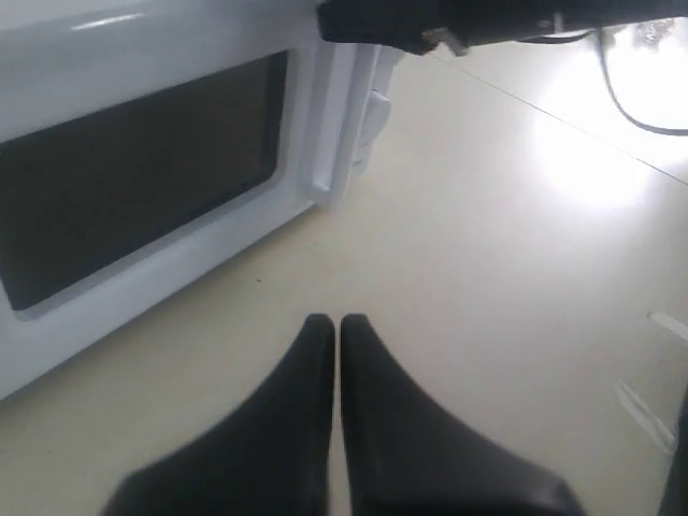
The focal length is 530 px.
Operator: Determine whether the surface at (x=87, y=27) is located at a distance greater than 50 centimetres from the camera.
Robot: no
Operator: Tell me the distance from the viewpoint to the surface at (x=549, y=416). Give it in cm. Number only.
Robot: 43.4
Operator: Distance between the surface at (x=338, y=115) and the surface at (x=549, y=416) please
Give it in cm. Number only.
Robot: 30.6
Operator: So how far away from us is the surface at (x=370, y=444) in this picture? Give it in cm. Number only.
Robot: 6.6
Operator: Estimate how far from the lens the surface at (x=338, y=115) is. Give it in cm. Number only.
Robot: 45.9
Operator: How far off is the surface at (x=369, y=46) from whoever took this picture? Give it in cm. Number only.
Robot: 40.3
Operator: What is the distance between the camera and the surface at (x=40, y=240)? Give it in cm. Number only.
Robot: 30.9
Operator: How far away from the viewer does the surface at (x=255, y=197) sit? Give it in cm. Number only.
Robot: 47.5
